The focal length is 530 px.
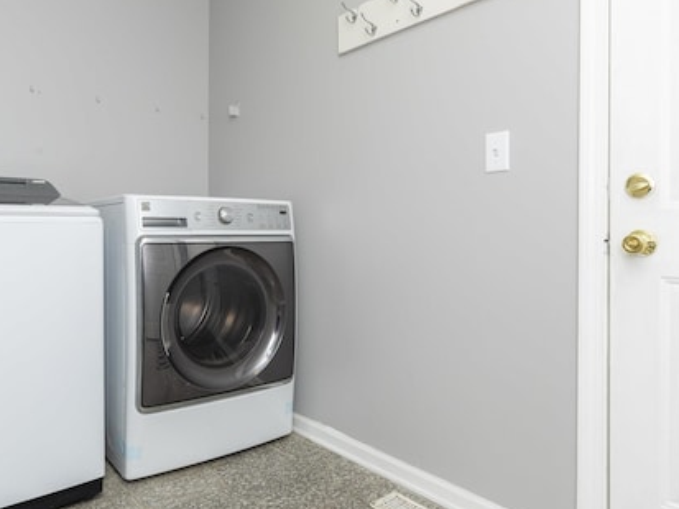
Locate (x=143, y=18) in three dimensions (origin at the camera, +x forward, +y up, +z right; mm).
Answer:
(2545, 1211, -1003)

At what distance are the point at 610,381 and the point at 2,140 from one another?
7.82ft

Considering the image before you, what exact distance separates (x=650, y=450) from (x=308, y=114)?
5.33 ft

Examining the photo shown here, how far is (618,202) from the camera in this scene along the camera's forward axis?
55.6 inches

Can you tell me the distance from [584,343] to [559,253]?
24cm

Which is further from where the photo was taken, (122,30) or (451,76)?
(122,30)

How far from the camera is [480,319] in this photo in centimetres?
169

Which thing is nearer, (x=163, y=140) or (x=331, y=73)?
(x=331, y=73)

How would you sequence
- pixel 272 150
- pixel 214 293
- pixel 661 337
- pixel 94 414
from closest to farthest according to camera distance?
1. pixel 661 337
2. pixel 94 414
3. pixel 214 293
4. pixel 272 150

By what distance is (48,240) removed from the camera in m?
1.53

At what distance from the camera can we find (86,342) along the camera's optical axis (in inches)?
64.3

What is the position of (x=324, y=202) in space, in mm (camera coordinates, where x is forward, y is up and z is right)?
(2178, 217, -67)

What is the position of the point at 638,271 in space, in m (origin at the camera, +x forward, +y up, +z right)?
(1.40, -0.04, 0.73)

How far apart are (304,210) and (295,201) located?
79 mm

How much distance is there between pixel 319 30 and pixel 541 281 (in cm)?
135

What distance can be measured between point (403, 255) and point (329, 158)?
537mm

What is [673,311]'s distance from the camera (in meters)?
1.36

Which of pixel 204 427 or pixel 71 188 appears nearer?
pixel 204 427

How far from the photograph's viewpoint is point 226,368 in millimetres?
2000

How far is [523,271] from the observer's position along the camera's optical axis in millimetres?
1588

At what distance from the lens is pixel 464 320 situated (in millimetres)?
1734

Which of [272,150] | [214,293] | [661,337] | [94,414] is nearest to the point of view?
[661,337]

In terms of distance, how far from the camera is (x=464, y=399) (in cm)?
175
